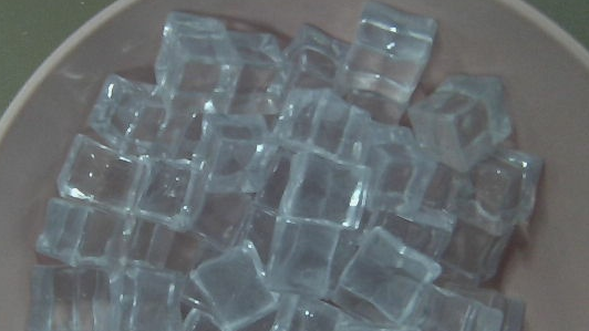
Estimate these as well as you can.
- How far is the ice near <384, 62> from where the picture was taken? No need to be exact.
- about 17 centimeters
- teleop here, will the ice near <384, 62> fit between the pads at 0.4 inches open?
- no
